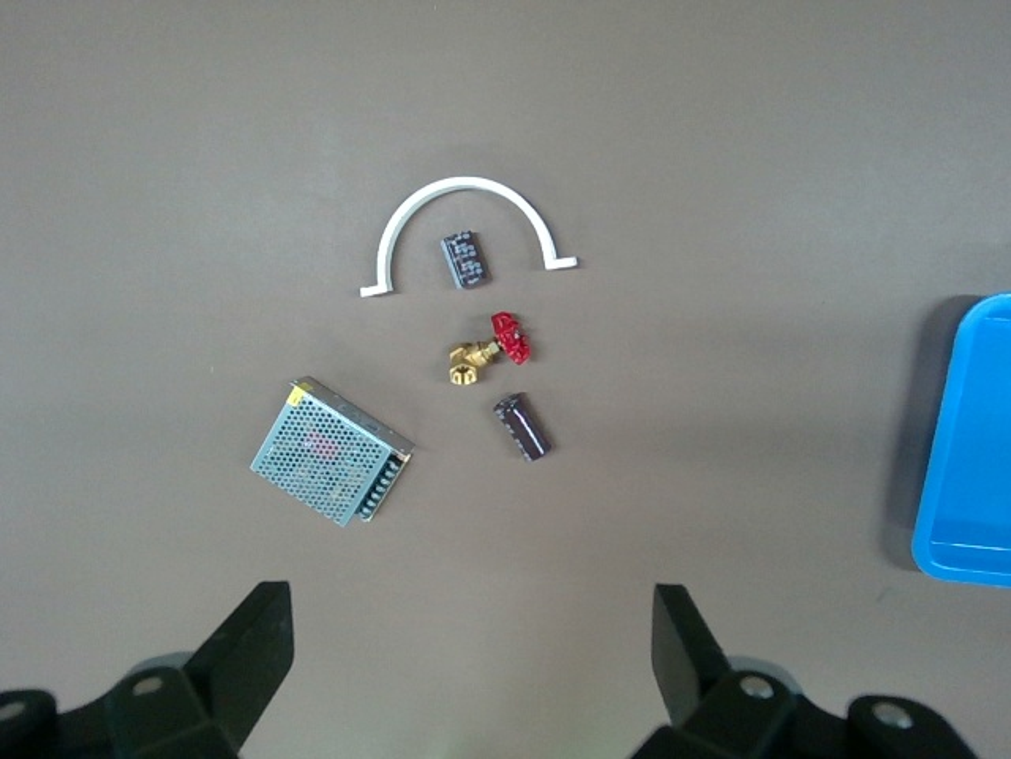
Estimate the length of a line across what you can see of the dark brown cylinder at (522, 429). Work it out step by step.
Real span ≈ 6.5 cm
Edges: (504, 397), (539, 458)
Apparent span = sqrt((539 - 504)^2 + (458 - 397)^2) = 70 px
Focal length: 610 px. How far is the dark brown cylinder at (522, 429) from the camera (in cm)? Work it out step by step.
Distance = focal length * real span / apparent span = 610 * 6.5 / 70 = 56.6 cm
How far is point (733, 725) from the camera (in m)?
0.094
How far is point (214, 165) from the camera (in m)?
0.575
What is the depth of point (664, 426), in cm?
58.6
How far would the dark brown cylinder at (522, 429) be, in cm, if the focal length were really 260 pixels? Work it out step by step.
Distance = focal length * real span / apparent span = 260 * 6.5 / 70 = 24.1 cm
